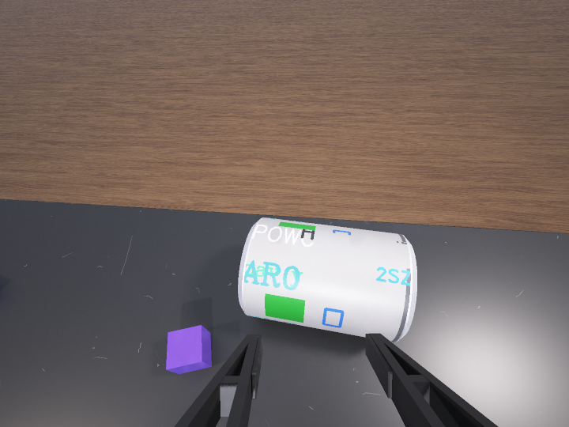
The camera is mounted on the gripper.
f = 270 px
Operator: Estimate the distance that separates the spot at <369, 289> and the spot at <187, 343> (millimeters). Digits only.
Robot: 131
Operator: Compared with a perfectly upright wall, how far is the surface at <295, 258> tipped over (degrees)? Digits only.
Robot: 79
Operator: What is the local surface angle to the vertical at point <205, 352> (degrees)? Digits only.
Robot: 0
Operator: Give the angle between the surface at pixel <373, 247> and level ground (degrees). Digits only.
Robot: 12
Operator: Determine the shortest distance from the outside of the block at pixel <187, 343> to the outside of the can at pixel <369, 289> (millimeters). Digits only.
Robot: 33
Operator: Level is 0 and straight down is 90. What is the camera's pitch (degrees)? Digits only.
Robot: 54
